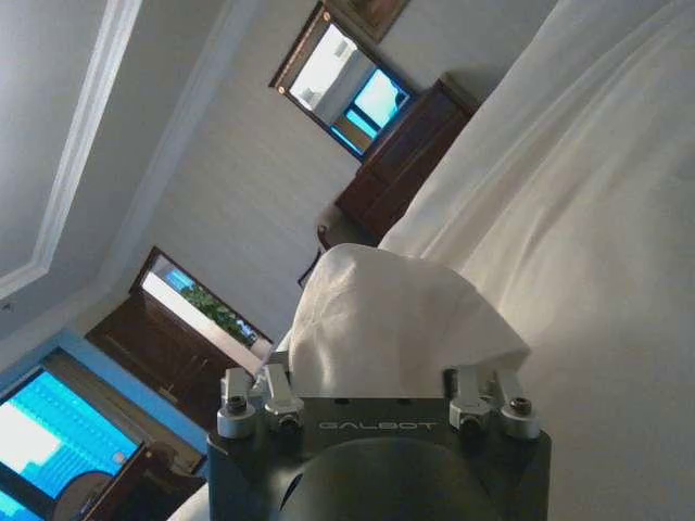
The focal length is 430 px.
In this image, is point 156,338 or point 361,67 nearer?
point 361,67

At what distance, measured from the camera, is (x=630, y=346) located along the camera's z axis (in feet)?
0.71

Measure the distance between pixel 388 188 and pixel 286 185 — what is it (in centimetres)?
112.8

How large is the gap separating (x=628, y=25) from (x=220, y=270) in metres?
4.34

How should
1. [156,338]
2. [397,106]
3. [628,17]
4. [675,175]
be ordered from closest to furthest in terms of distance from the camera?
1. [675,175]
2. [628,17]
3. [397,106]
4. [156,338]

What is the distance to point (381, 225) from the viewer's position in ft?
10.46

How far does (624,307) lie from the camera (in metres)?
0.23

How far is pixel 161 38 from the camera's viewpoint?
9.356 ft

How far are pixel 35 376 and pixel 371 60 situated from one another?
4.37 meters

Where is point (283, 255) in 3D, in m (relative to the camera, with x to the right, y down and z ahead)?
(-0.578, -0.074, 4.174)

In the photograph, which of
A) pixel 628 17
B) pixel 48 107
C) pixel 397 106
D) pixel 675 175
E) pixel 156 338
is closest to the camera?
pixel 675 175

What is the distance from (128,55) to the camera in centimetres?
269.8

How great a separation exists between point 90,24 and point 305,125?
5.182 ft

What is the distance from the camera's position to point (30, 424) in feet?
13.04

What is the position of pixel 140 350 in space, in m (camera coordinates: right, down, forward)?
(-2.247, 0.965, 4.706)

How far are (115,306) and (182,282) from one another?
0.87 m

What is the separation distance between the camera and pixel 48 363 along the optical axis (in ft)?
14.25

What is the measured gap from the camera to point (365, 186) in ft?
10.16

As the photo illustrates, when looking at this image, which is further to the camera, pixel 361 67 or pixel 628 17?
pixel 361 67

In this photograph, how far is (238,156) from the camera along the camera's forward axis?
3.81m

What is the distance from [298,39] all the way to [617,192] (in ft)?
10.88

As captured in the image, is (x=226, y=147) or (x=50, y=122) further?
(x=226, y=147)

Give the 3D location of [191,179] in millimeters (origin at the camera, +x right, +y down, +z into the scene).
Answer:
(-1451, -802, 4074)
